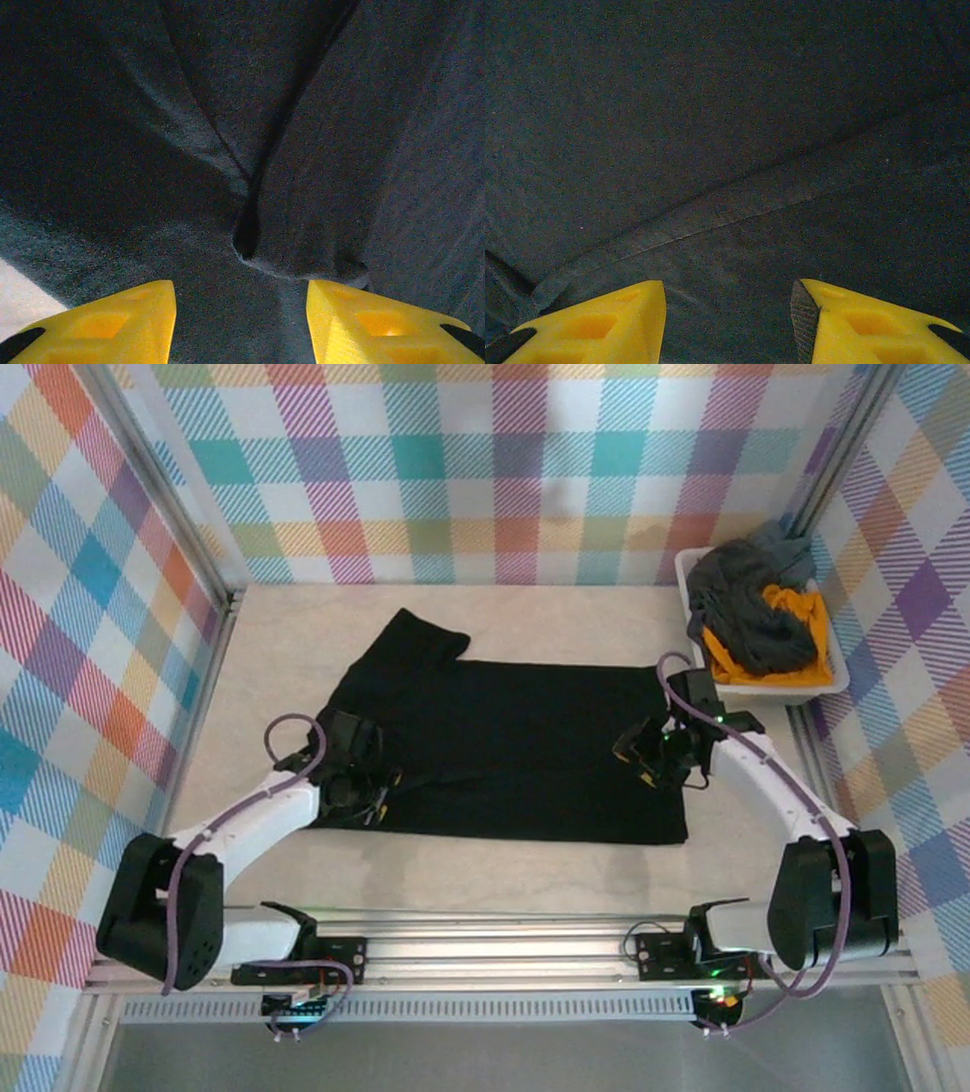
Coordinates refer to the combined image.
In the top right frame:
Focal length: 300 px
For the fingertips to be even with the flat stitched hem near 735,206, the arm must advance 92 mm.
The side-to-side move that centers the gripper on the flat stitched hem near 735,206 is 5 mm right.
